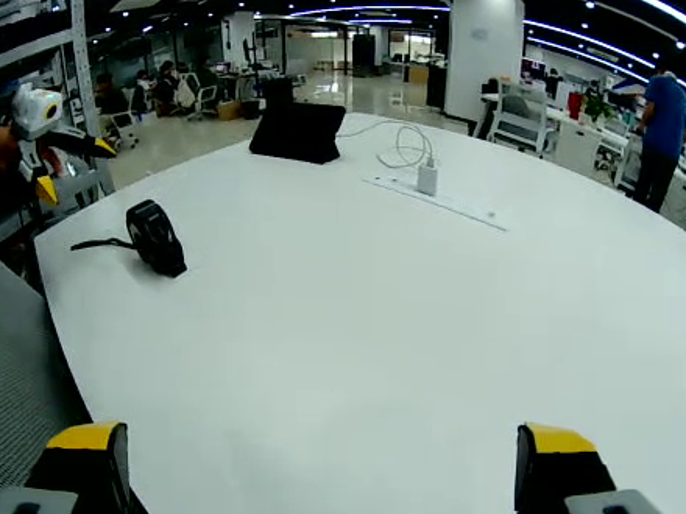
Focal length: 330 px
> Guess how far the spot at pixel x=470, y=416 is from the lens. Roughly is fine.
25 centimeters
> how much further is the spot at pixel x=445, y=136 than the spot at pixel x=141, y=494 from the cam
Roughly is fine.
82 centimeters
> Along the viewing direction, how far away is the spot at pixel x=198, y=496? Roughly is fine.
18 centimeters
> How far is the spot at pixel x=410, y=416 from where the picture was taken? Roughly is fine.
25 centimeters
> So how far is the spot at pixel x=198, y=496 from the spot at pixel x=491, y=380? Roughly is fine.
27 centimeters
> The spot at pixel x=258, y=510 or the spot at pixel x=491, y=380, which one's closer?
The spot at pixel x=258, y=510
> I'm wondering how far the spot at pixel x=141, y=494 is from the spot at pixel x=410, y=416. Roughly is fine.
23 centimeters
